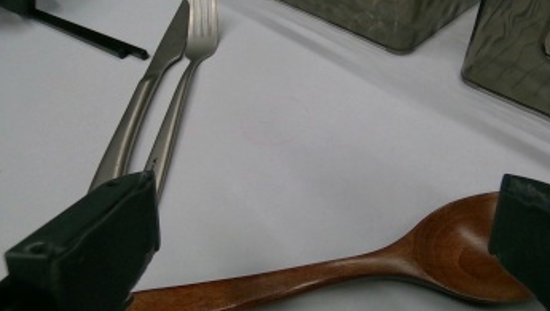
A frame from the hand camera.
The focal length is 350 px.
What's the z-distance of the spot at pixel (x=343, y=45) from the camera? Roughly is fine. Roughly 23 cm from the viewpoint.
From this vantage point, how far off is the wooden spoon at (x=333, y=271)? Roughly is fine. 13 cm or so.
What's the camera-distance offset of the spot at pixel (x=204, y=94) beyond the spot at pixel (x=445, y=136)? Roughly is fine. About 5 cm.
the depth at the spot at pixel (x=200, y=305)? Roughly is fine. Maybe 13 cm.
